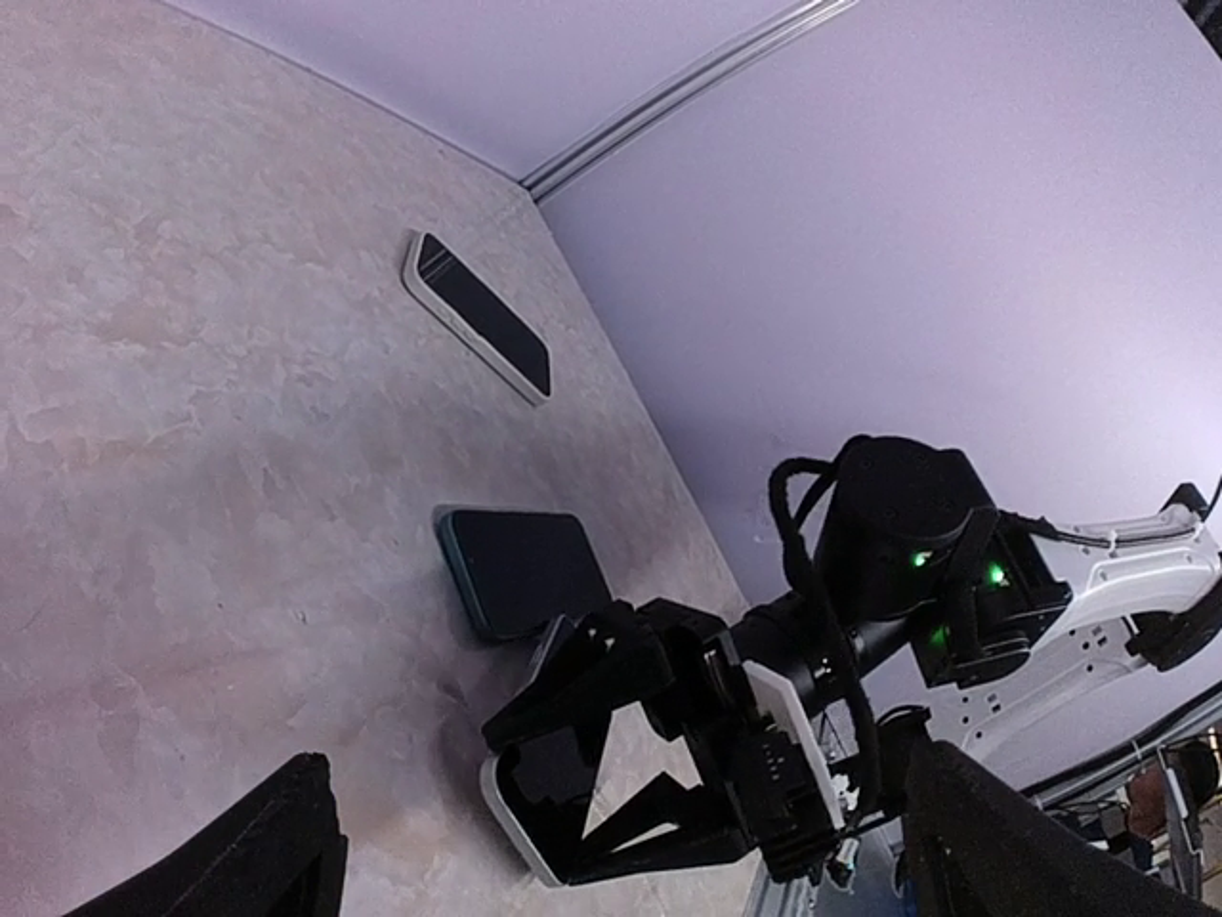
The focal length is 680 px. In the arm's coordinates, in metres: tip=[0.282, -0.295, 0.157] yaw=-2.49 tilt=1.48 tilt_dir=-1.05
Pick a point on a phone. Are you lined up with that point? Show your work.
Phone: pixel (447, 287)
Spot straight below the gripper: (205, 886)
Gap right in the picture ≈ -0.015 m, after correcting for the viewing angle (in raw pixels, the point is right of the landing spot)
Gap up in the picture ≈ 0.389 m
Picture right, in the arm's axes = (cos(yaw), sin(yaw)) = (cos(-2.49), sin(-2.49)) = (-0.795, -0.606)
Picture up, in the arm's axes = (-sin(yaw), cos(yaw)) = (0.606, -0.795)
Move = gap right × picture right + gap up × picture up = -0.015 × (-0.795, -0.606) + 0.389 × (0.606, -0.795) = (0.248, -0.300) m
New position = tip + move = (0.282, -0.295) + (0.248, -0.300) = (0.530, -0.595) m
Length of the move = √(0.248² + (-0.300)²) = 0.389 m
Lined up (within 0.02 m)? 0.389 ≥ 0.02, so no
